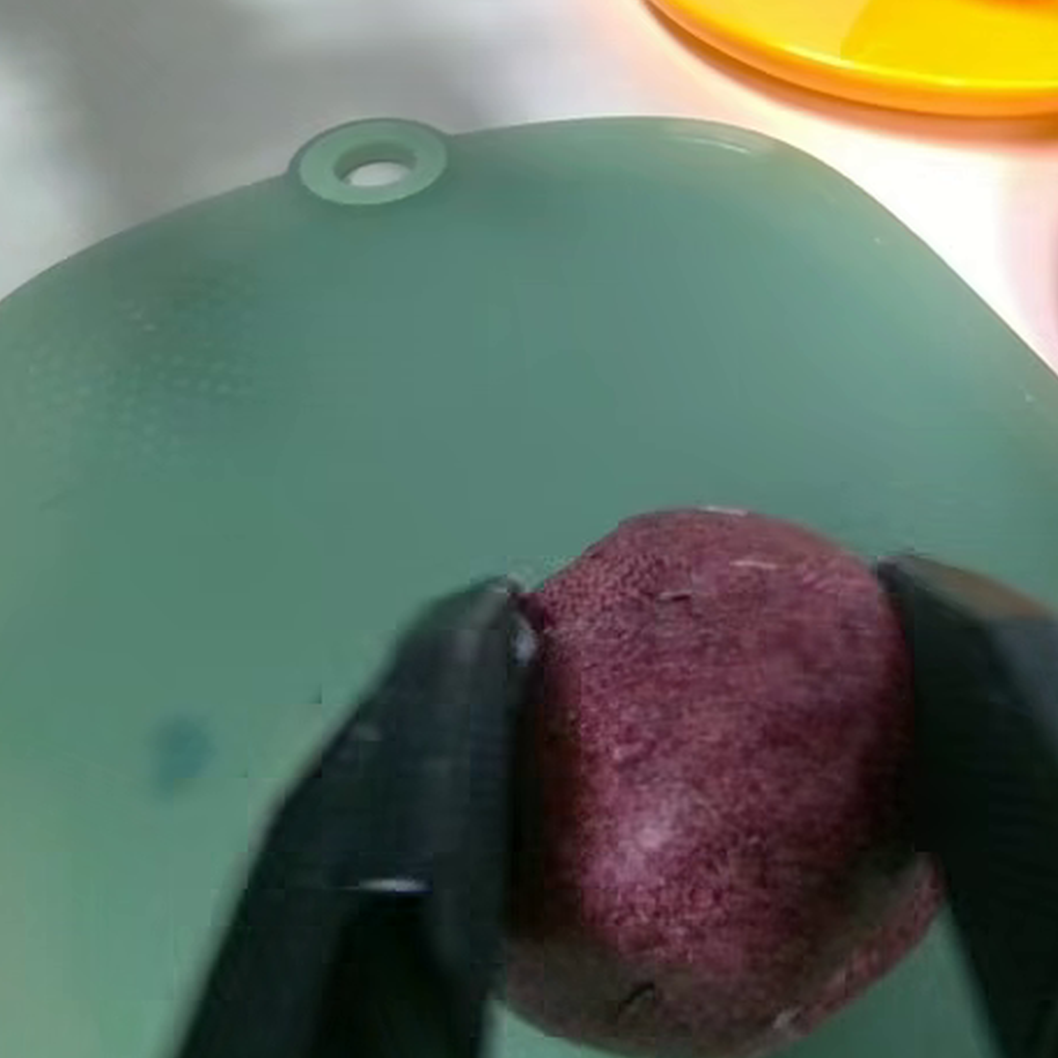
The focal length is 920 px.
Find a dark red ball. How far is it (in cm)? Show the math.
Location: (716, 776)
Opposite edges: (527, 776), (900, 793)
Size in pixels = sqrt((900 - 527)^2 + (793 - 776)^2) = 373 px
Actual size ≈ 3.5 cm
Distance from the camera = focal length * actual size / size in pixels = 920 * 3.5 / 373 = 8.6 cm
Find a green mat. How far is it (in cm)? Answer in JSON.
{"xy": [156, 498], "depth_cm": 17.0}
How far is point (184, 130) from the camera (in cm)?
23.7
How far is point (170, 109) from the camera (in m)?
0.242
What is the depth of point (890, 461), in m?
0.177
